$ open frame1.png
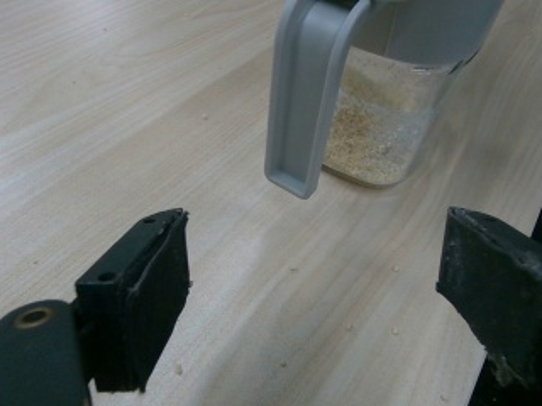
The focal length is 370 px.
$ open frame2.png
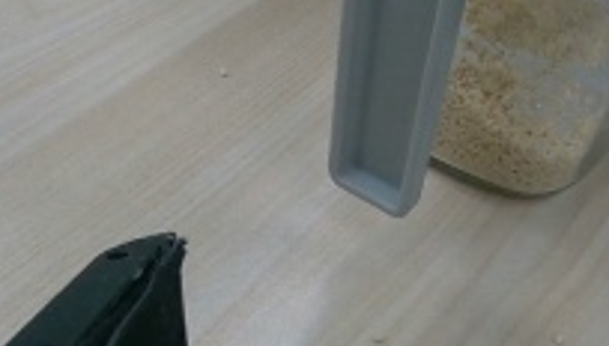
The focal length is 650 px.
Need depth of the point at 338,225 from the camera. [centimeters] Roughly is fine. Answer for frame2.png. 17 centimetres.
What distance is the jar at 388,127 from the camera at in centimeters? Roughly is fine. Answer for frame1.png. 15 centimetres.
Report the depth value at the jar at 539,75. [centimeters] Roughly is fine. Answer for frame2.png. 15 centimetres.
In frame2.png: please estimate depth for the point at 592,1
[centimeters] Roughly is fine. 13 centimetres.
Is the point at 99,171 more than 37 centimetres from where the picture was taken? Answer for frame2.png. No.
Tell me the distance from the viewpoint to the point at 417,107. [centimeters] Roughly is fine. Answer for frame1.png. 14 centimetres.
